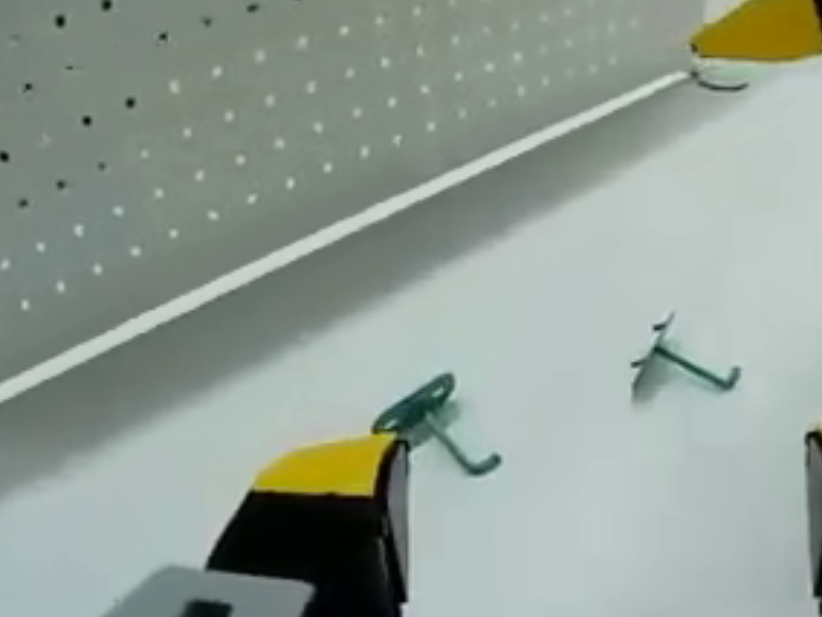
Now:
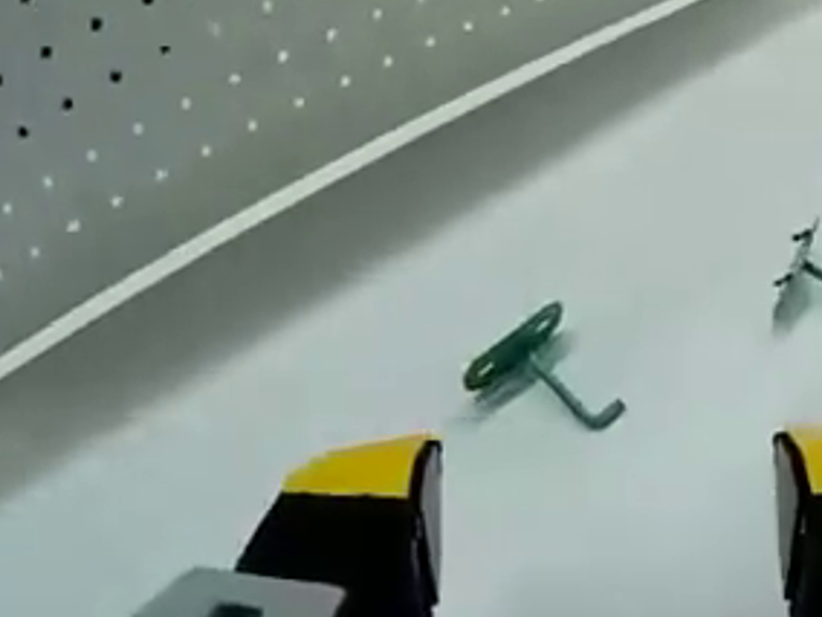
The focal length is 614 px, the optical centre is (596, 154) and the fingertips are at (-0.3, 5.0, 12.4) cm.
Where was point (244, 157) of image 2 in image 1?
[203, 243]
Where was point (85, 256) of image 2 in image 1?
[66, 314]
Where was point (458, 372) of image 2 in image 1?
[370, 423]
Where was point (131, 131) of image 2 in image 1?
[112, 213]
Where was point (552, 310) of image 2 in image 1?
[446, 380]
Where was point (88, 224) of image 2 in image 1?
[71, 287]
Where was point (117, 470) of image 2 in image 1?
[83, 493]
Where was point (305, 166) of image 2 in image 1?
[252, 253]
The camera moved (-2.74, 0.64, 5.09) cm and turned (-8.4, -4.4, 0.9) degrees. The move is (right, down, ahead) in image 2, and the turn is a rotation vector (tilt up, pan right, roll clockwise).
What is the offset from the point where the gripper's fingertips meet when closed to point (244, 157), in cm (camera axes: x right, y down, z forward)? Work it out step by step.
Same point in image 1: (203, 243)
Lens distortion: too large to triangulate
Depth ≈ 26.0 cm
Right of the camera ≈ -16.9 cm
Down from the camera ≈ 0.2 cm
Offset = (right, down, depth) − fingertips = (-16.9, 0.2, 26.0) − (-0.3, 5.0, 12.4) = (-16.6, -4.8, 13.6) cm
If I closed now, would that point be between the fingertips? no
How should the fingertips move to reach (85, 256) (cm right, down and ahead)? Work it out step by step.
Same point in image 1: (66, 314)
Lens distortion: too large to triangulate
Depth ≈ 20.9 cm
Right of the camera ≈ -23.9 cm
Down from the camera ≈ 4.8 cm
Offset = (right, down, depth) − fingertips = (-23.9, 4.8, 20.9) − (-0.3, 5.0, 12.4) = (-23.6, -0.2, 8.5) cm
If I closed now, would that point be between the fingertips? no
